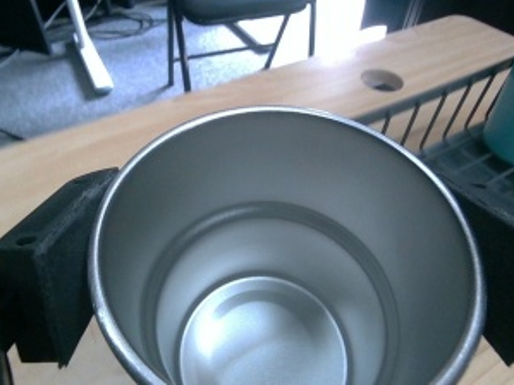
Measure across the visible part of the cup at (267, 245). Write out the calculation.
True span ≈ 7.0 cm
Edges: (91, 245), (475, 245)
Apparent span = 475 - 91 = 384 px
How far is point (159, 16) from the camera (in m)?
1.966
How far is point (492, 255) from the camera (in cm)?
7.5
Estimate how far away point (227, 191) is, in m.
0.100
